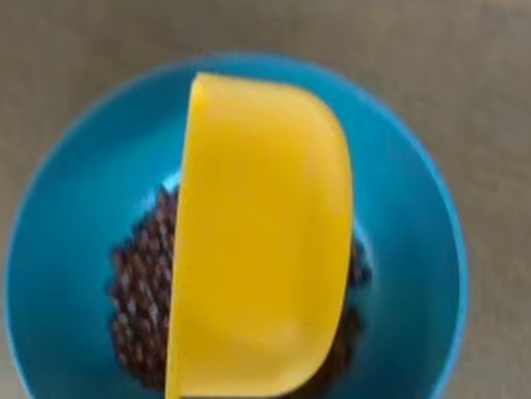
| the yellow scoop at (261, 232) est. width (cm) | 3 |
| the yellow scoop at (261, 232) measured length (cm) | 5 |
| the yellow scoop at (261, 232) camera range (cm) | 10 |
